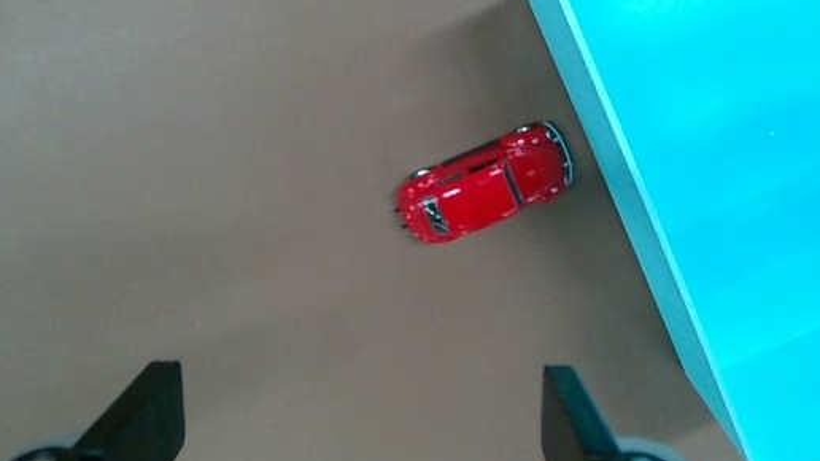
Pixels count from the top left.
Which horizontal direction does the box at x=754, y=154 take toward the toy in this image, right or left?
left

Is the width of the toy under 10 centimeters? Reply YES or NO.
YES

